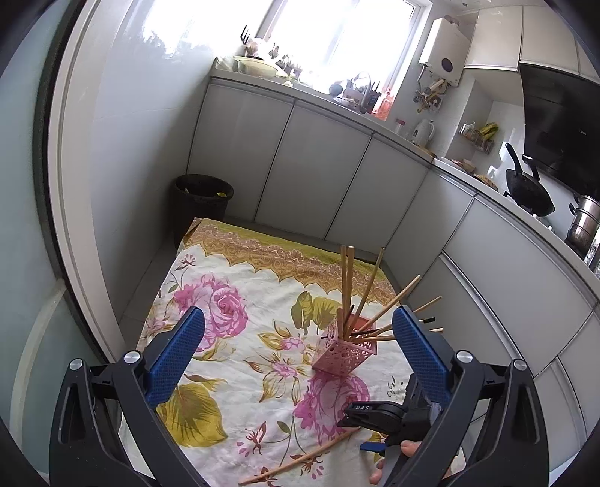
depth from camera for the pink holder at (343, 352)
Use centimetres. Maybe 33.4 centimetres.
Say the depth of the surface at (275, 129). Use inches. 36.3 inches.
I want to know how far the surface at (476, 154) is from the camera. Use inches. It's 48.8 inches away.
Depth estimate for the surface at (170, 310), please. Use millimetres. 347 millimetres, roughly.
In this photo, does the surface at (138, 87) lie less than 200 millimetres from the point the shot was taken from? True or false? false
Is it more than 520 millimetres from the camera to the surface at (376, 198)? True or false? true
